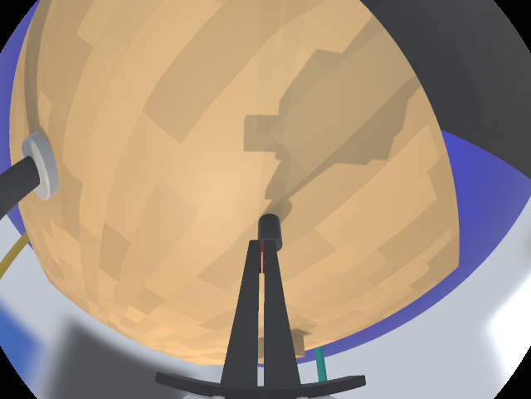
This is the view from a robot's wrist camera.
I'm aiming for the surface at 133,122: left or right from here? In the photo, the surface at 133,122 is found to the left of the gripper.
Is the surface at 353,291 sitting left or right of the fingertips? The surface at 353,291 lies to the gripper's right.
Gripper needs to go left or right to reach the surface at 405,155? From the hand's current position, the surface at 405,155 is to the right.
